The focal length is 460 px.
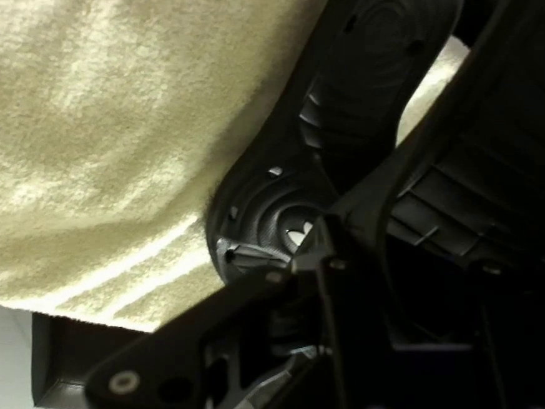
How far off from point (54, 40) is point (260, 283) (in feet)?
0.681

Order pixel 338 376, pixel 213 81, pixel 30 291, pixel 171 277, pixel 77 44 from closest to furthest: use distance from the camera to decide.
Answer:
pixel 338 376 → pixel 77 44 → pixel 213 81 → pixel 30 291 → pixel 171 277

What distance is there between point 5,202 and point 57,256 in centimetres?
5.6

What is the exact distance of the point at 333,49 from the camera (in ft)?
0.946

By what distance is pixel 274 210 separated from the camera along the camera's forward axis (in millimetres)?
333

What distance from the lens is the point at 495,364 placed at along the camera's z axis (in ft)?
0.272

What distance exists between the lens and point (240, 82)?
0.303m

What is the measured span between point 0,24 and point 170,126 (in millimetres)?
109

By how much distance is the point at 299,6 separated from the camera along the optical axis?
0.942ft

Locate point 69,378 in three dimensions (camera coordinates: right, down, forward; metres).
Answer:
(-0.444, 0.381, 1.001)

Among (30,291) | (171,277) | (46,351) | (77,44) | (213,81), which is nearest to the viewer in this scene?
(77,44)

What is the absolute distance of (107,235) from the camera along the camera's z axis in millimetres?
337

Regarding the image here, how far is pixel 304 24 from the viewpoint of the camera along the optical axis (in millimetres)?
296

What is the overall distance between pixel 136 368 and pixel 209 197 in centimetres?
26.4

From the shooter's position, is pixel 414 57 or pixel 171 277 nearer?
pixel 414 57

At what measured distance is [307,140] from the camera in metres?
0.320

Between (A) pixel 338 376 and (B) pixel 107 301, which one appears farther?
(B) pixel 107 301

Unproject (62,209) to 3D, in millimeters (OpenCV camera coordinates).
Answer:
(-143, 3, 311)

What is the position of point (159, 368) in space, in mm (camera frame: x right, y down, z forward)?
(-22, 32, 88)

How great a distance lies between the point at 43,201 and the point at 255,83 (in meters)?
0.161

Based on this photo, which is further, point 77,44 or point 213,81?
point 213,81

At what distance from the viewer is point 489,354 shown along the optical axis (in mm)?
87

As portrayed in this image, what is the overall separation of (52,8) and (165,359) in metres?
0.222
